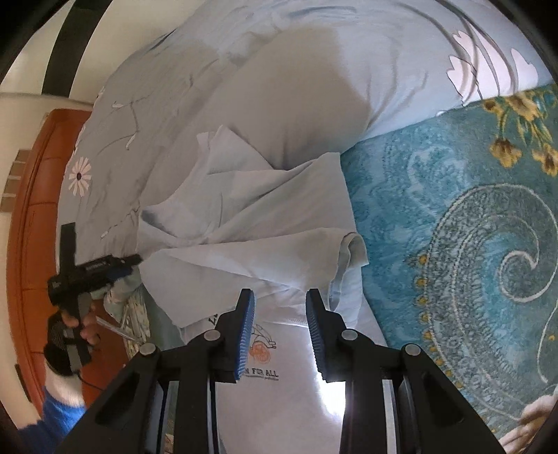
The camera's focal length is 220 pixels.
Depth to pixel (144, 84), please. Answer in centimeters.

51.4

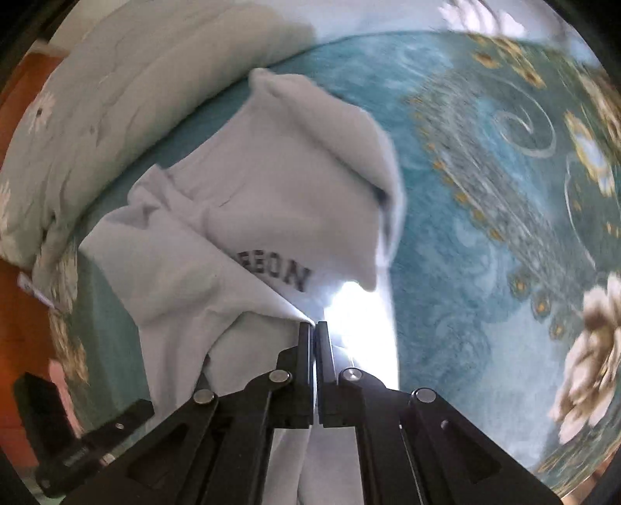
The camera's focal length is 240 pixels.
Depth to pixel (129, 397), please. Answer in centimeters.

22.0

